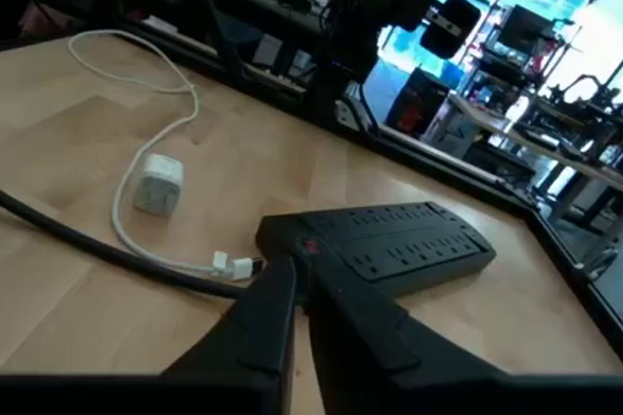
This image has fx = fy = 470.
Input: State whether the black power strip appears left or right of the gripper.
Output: right
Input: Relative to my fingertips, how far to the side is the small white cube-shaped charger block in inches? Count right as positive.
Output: -3.3
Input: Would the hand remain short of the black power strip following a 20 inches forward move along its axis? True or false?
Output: false
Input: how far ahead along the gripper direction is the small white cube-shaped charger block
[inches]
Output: 9.3
